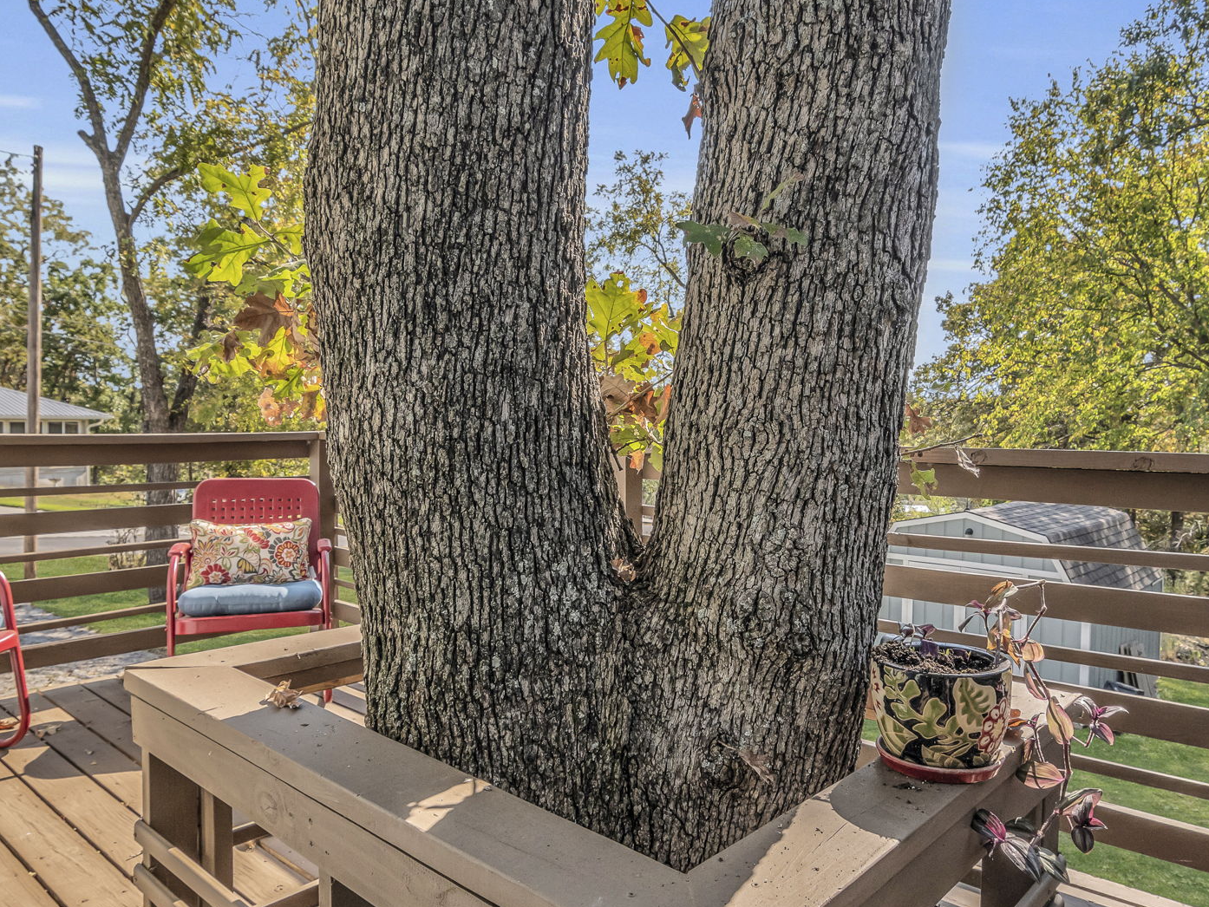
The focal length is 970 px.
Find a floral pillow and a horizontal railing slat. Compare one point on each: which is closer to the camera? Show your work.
Floral pillow: pixel (249, 552), depth ≈ 345.4 cm
Horizontal railing slat: pixel (1167, 486), depth ≈ 212.4 cm
Compare the depths: 212.4 < 345.4
Closer to the camera: horizontal railing slat
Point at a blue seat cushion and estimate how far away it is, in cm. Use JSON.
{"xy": [251, 598], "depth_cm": 328.8}
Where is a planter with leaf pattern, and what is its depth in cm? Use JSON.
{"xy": [940, 708], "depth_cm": 125.8}
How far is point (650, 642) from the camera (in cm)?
139.5
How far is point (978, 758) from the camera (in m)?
1.275
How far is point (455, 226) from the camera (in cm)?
132.9
